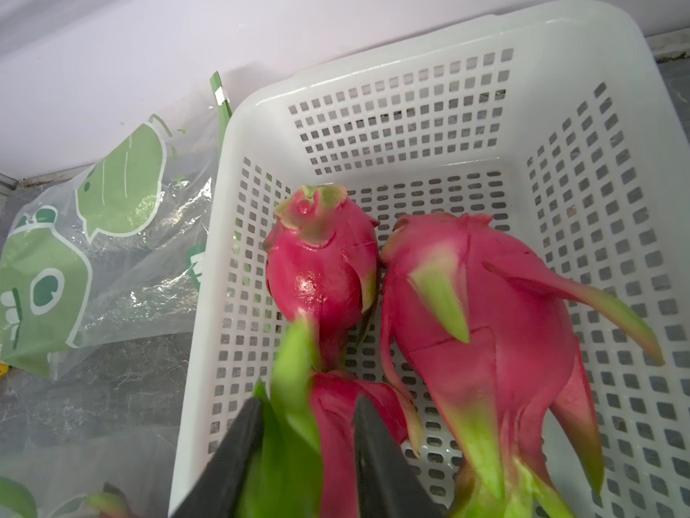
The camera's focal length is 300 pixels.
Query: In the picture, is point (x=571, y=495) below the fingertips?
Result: yes
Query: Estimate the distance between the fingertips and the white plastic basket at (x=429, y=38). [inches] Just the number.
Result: 8.9
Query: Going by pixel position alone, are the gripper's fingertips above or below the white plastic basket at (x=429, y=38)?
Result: below
